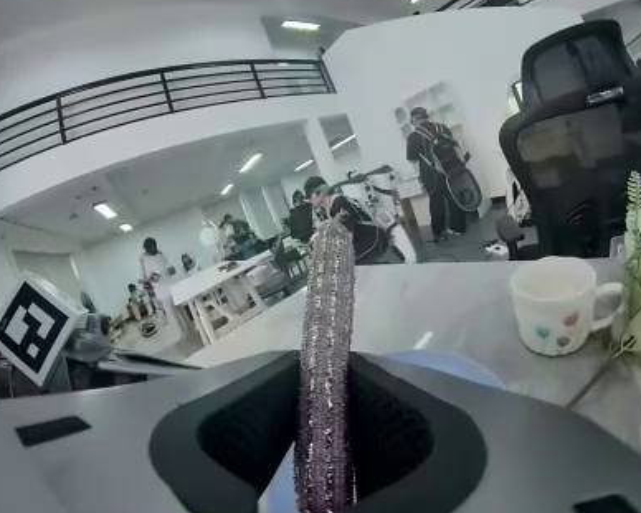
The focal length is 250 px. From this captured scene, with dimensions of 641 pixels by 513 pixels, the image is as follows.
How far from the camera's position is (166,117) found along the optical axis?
287.1 centimetres

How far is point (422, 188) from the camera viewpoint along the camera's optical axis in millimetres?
3488

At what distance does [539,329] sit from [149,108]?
166.49 inches

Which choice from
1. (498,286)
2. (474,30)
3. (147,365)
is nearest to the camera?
(147,365)

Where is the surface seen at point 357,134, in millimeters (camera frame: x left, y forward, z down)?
(-680, 4221, -2227)

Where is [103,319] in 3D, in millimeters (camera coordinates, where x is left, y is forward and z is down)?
(209, 198, 65)

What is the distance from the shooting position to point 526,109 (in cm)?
43.7

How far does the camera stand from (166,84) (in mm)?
2787

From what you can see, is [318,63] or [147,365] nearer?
[147,365]

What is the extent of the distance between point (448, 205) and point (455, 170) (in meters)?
0.497

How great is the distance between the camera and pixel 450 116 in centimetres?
289.8

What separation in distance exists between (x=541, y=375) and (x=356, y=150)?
187.62 inches

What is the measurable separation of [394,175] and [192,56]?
3.791 m

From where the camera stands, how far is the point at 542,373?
21.8 cm

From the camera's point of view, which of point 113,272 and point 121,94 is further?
point 113,272

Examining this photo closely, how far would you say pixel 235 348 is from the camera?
0.605m

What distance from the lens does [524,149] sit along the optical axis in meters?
0.474

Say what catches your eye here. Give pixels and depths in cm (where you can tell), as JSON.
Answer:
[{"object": "scrubber", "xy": [324, 380], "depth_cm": 9.7}, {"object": "mug", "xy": [560, 307]}]
